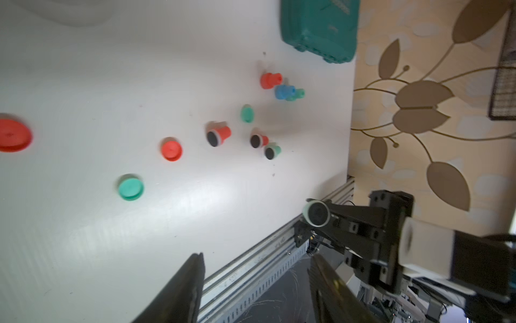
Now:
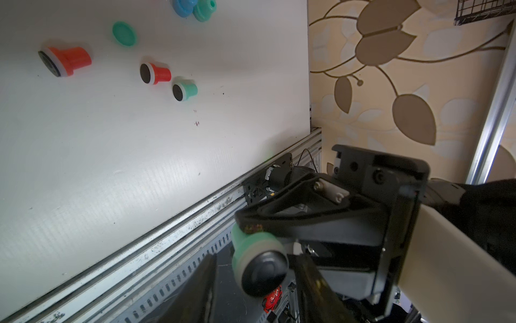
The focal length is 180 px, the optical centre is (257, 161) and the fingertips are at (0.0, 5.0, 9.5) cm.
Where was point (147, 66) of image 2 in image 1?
[258, 137]
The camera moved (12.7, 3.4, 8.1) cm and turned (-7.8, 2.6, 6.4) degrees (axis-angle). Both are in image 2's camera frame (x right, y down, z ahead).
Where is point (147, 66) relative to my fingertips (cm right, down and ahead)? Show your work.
Match in image 1: (258, 137)
Lens distortion: small
Without the rotation = (258, 137) rotated by (7.8, -2.6, -6.4) degrees = (246, 112)
Parallax in x = 246 - 147 = 99 px
Pixels from centre = 246 - 257 = -11 px
Depth = (focal length * move right - pixels from centre * move ahead) / parallax = (180 * 12.7 - (-11) * 8.1) / 99 = (2286 - (-89.1)) / 99 = 2375.1 / 99 = 24.0 cm
Right of the camera: about -14.6 cm
Down from the camera: about -11.8 cm
Offset = (right, down, depth) - fingertips = (-14.6, -11.8, 24.0) - (0.0, 5.0, 9.5) = (-14.6, -16.8, 14.5) cm
If I closed now, would that point be between the fingertips? no
